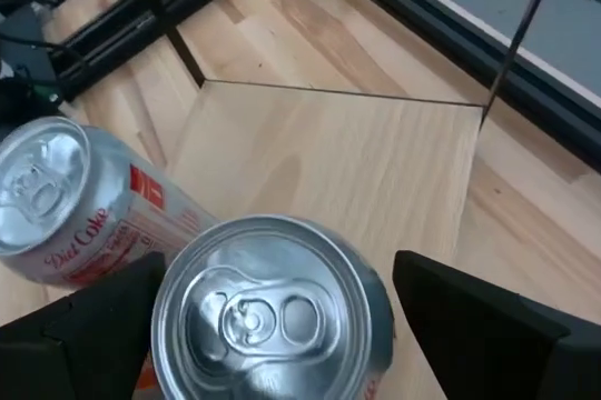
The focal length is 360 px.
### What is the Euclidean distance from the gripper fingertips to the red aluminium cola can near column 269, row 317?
Approximately 0.028 m

